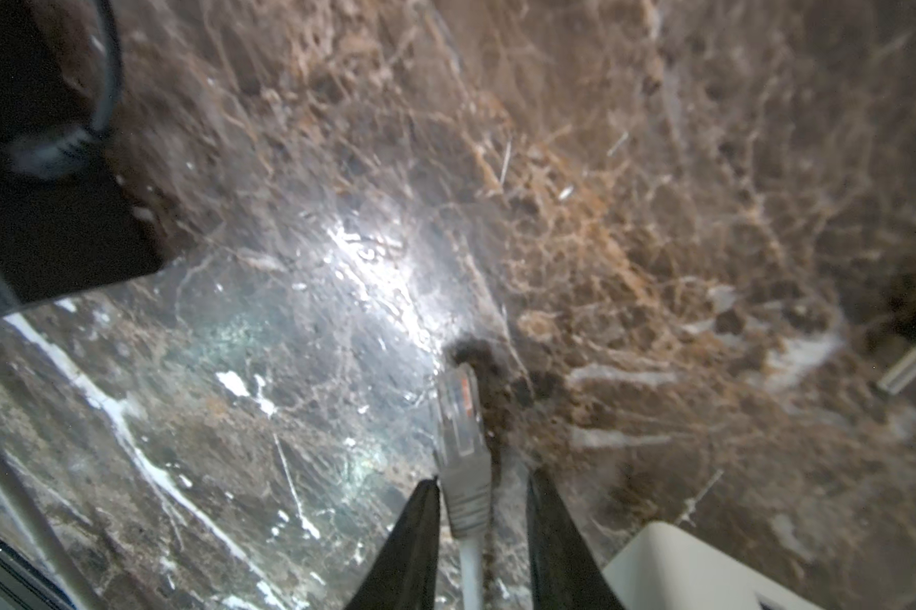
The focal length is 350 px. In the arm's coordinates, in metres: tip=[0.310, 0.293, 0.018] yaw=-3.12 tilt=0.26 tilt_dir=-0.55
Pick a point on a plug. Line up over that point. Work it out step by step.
Plug: at (459, 416)
Going straight down, the gripper lands at: (480, 496)
Error right in the picture ≈ -0.003 m
Error up in the picture ≈ 0.028 m
Picture right, in the arm's axes = (cos(yaw), sin(yaw)) = (cos(-3.12), sin(-3.12)) = (-1.000, -0.022)
Picture up, in the arm's axes = (-sin(yaw), cos(yaw)) = (0.022, -1.000)
Move = error right × picture right + error up × picture up = -0.003 × (-1.000, -0.022) + 0.028 × (0.022, -1.000) = (0.004, -0.028) m
New position = tip + move = (0.310, 0.293) + (0.004, -0.028) = (0.314, 0.265) m
Length of the move = √(0.004² + (-0.028)²) = 0.028 m
Already lined up (within 0.02 m)? 0.028 ≥ 0.02, so no
